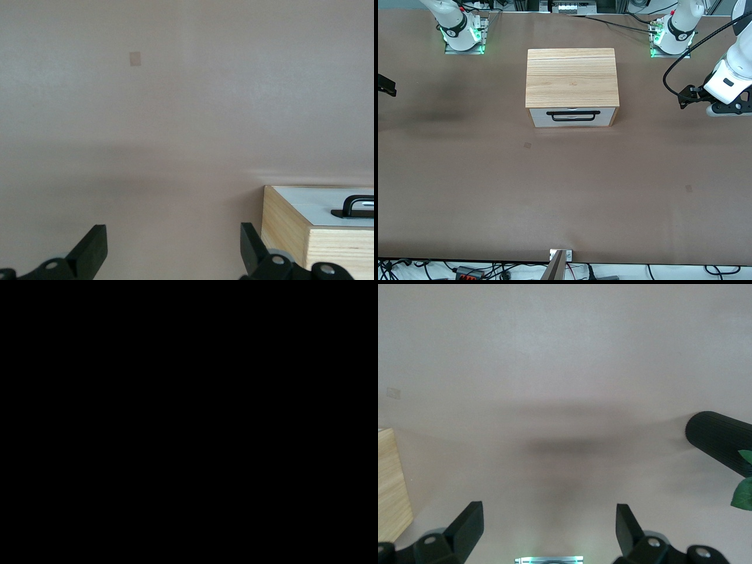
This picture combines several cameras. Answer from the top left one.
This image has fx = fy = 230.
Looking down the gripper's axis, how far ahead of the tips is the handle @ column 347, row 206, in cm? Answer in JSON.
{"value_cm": 21.1}
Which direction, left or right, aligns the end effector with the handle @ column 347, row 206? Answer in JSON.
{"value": "right"}
